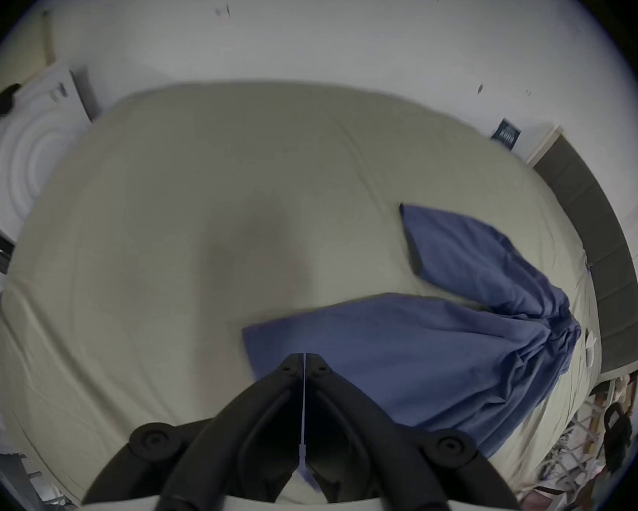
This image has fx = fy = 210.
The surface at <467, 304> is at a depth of 10 in.
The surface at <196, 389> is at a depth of 6 in.
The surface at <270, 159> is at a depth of 12 in.
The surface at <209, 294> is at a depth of 8 in.
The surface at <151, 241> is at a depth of 8 in.
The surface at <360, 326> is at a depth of 8 in.
